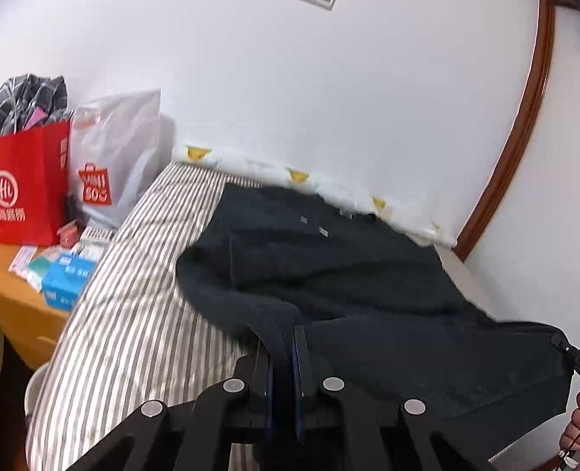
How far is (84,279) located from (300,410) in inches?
16.50

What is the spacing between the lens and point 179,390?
17.2 centimetres

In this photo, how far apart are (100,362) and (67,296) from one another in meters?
0.245

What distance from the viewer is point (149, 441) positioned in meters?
0.046

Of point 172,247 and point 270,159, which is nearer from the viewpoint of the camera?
point 172,247

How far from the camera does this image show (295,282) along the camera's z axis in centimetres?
31.4

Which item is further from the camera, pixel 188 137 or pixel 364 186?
pixel 364 186

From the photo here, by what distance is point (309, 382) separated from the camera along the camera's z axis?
0.078 meters

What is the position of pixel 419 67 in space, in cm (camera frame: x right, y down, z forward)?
(33.0, -44.0, 52.0)

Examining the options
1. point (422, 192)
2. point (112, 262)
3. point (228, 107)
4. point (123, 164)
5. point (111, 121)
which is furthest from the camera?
point (422, 192)

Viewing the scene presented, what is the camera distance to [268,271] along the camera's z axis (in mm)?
304

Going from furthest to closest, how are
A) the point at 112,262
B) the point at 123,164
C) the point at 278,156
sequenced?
the point at 278,156, the point at 123,164, the point at 112,262

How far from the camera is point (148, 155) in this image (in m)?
0.500

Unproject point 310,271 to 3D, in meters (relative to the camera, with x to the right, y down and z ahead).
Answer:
(0.026, 0.045, 0.331)

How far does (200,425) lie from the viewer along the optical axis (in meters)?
0.054

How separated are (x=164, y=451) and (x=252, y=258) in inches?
10.35

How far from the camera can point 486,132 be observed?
632 mm

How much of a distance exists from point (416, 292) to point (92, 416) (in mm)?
462

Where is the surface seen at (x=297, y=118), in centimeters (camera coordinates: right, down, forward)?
(2.0, -27.6, 58.0)

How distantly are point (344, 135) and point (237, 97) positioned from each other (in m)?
0.270

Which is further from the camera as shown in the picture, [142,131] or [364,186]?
[364,186]

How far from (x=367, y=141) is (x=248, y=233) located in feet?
1.453

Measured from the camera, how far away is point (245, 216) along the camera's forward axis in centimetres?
39.8
